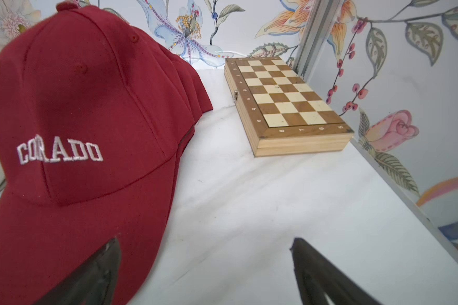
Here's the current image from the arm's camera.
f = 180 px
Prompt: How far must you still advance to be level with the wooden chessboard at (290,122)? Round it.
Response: About 16 cm.

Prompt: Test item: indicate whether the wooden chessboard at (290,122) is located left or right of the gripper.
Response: Right.

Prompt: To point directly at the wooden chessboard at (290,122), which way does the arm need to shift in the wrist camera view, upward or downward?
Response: Up.

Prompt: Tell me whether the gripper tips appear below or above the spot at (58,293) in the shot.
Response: Above.

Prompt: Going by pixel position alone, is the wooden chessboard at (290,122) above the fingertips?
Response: Yes.

